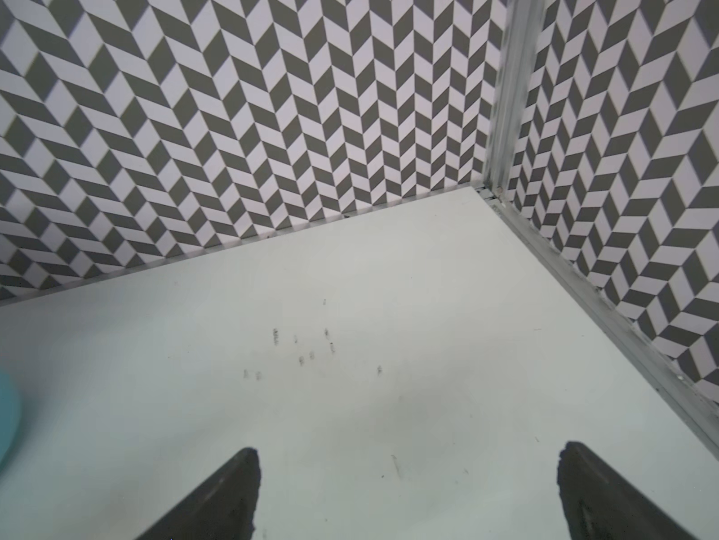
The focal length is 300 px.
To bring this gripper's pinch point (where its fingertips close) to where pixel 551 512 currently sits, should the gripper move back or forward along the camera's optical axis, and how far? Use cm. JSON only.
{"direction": "back", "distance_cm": 3.3}

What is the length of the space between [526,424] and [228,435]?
0.789 feet

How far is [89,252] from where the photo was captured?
435 mm

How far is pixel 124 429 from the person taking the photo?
271 millimetres

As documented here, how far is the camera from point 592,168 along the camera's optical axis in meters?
0.322

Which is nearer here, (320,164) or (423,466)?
(423,466)

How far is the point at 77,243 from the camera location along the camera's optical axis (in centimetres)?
42.6

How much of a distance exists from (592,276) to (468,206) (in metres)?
0.179

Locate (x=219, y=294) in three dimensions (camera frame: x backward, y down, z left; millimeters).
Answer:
(-375, 29, 164)

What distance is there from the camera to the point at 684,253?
0.817 feet

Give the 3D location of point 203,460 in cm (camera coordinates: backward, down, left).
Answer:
(-24.2, 13.9, 12.0)

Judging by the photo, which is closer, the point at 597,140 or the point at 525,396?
the point at 525,396

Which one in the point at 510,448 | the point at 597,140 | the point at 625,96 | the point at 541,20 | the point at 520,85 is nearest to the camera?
the point at 510,448

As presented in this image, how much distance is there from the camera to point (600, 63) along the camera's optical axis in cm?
28.5

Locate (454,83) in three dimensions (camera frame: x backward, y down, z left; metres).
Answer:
(-0.396, -0.230, -0.127)

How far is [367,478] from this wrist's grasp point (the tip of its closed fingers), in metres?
0.153

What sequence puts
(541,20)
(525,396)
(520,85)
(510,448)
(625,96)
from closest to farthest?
(510,448)
(525,396)
(625,96)
(541,20)
(520,85)

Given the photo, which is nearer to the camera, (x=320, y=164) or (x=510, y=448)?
(x=510, y=448)

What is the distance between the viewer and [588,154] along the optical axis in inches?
12.68

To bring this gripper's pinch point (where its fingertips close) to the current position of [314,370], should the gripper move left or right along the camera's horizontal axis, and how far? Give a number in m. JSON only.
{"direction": "left", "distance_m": 0.049}

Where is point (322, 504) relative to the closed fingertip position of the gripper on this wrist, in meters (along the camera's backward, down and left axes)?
(-0.117, 0.100, 0.034)

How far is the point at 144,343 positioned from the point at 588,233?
519 millimetres

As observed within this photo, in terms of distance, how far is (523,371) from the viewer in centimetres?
25.4

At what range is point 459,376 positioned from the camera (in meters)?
0.260

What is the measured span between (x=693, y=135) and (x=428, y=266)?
25.0 cm

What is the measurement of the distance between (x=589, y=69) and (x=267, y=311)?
1.364 feet
